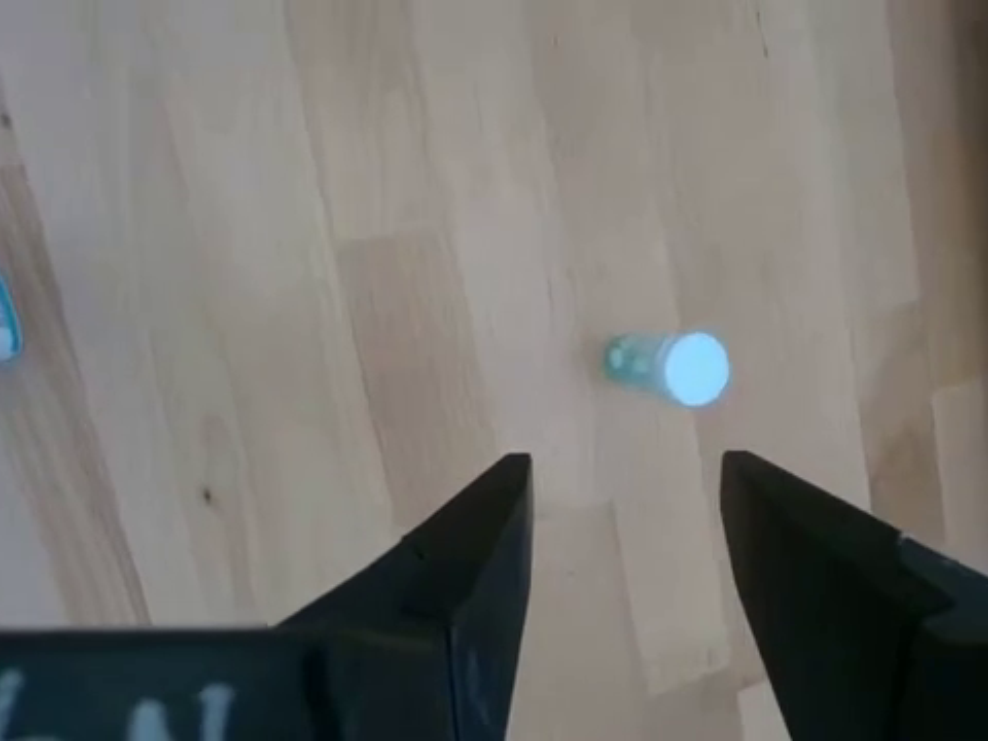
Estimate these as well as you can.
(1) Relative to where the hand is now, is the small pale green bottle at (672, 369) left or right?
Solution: Right
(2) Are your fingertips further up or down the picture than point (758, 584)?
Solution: Up
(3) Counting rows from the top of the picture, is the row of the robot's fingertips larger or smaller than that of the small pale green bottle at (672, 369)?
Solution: Larger
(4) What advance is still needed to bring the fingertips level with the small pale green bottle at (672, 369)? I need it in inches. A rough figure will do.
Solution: 5 inches
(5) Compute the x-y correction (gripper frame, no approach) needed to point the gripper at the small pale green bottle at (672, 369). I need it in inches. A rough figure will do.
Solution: Right by 1 inch, down by 1 inch
